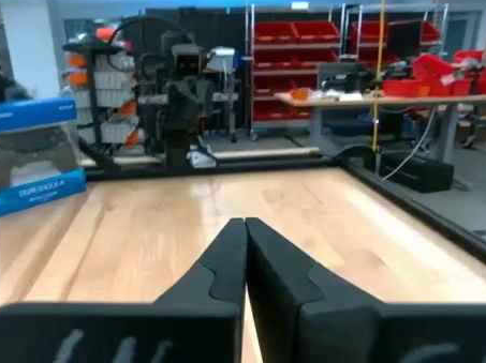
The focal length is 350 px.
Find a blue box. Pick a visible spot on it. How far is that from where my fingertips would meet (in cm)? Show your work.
Where the fingertips would meet: pixel (241, 230), depth: about 10.9 cm
Blue box: pixel (21, 136), depth: about 58.6 cm
Ahead = object depth - fingertip depth = 58.6 - 10.9 = 47.7 cm
Right of the fingertips: about -32.7 cm
Down from the fingertips: about -7.9 cm
Distance = sqrt(ahead^2 + right^2 + down^2) = sqrt(47.7^2 + (-32.7)^2 + (-7.9)^2) = 58.4 cm
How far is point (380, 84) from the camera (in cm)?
261.5
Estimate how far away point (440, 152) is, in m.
2.962
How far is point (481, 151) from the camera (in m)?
3.655
